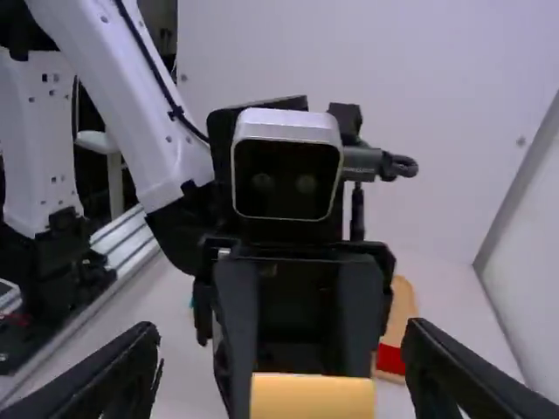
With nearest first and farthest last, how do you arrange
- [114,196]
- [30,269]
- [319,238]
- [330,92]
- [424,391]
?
[424,391] → [319,238] → [30,269] → [330,92] → [114,196]

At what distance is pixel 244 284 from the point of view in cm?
14.3

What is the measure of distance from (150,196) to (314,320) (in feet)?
0.539

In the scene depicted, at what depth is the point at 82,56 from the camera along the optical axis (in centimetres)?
25.0

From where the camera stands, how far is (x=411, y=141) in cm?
74.7

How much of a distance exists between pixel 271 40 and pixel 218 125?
58.7 cm

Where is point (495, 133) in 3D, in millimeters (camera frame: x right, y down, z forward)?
(445, -167, 703)

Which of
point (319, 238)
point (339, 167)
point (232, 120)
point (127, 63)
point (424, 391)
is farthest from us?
point (127, 63)

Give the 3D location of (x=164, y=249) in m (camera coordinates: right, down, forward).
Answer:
(-0.093, 0.029, 0.274)

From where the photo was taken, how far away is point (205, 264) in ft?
0.560

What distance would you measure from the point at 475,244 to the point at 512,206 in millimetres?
117

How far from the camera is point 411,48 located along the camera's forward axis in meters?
0.678

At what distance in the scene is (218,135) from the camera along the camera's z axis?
0.235 m

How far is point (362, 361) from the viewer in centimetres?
12.1

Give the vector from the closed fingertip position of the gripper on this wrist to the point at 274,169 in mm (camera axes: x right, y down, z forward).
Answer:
(-3, -52, 42)

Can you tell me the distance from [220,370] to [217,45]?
756mm

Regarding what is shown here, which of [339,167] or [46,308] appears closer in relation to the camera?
[339,167]

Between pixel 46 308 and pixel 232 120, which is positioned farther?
pixel 46 308

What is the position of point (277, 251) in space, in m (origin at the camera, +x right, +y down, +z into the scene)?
(-0.002, 0.018, 0.162)

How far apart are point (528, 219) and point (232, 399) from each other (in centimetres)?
77.0

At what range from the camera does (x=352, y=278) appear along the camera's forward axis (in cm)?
14.9

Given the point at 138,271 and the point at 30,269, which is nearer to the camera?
the point at 30,269

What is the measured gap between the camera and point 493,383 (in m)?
0.059

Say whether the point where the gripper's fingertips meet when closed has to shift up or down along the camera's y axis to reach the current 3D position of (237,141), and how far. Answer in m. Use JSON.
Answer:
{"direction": "up", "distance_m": 0.061}

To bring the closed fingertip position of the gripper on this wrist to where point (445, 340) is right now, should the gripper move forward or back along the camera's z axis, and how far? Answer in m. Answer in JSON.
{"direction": "back", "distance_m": 0.019}

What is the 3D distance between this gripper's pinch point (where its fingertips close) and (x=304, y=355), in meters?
0.087

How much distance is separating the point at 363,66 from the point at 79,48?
1.945ft
